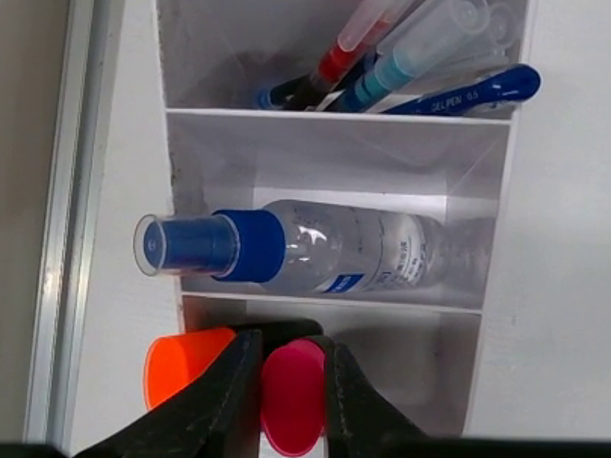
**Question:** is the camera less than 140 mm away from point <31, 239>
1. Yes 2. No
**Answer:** 2

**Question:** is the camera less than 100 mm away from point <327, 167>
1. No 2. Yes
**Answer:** 1

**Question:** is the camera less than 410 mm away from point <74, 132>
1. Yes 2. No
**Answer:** 1

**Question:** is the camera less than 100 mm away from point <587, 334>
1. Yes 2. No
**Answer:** 2

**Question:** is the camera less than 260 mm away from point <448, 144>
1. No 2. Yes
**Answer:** 2

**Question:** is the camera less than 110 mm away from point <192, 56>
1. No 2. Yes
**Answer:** 1

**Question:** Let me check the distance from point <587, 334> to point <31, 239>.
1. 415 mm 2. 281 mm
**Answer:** 2

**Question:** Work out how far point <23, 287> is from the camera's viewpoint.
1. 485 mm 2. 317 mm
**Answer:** 2

